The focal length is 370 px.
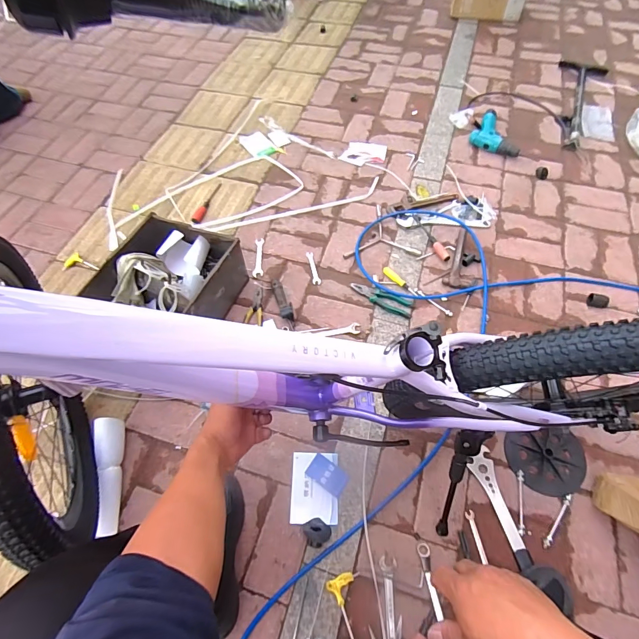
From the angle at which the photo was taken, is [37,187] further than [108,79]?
No

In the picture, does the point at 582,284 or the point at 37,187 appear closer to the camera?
the point at 582,284

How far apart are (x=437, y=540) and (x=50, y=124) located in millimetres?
2006

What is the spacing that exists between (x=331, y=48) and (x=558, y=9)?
4.039 feet

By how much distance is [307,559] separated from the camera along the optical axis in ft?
2.471

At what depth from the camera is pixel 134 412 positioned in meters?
0.917

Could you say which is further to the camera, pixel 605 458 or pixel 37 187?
pixel 37 187

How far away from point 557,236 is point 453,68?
1017mm

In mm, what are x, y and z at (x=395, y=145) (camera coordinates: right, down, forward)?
(286, -652, 1400)

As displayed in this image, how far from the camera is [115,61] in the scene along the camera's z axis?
1.732 metres

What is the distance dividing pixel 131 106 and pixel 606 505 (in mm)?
2084

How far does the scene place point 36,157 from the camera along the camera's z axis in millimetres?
1448

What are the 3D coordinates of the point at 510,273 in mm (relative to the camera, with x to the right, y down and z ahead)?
(557, -134, 1091)

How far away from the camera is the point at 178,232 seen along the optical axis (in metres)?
1.030

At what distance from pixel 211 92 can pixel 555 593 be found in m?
1.986

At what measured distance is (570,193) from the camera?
4.112 feet

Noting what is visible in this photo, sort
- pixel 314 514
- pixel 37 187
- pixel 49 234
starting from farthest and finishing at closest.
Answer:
pixel 37 187 > pixel 49 234 > pixel 314 514

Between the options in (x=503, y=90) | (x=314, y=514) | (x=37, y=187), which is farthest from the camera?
(x=503, y=90)

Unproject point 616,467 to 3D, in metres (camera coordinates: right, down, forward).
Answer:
(0.657, 0.327, 0.827)

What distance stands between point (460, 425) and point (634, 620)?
502 millimetres

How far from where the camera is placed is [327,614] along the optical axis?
2.334 ft

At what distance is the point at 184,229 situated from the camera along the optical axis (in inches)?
40.21

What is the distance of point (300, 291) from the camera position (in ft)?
3.558
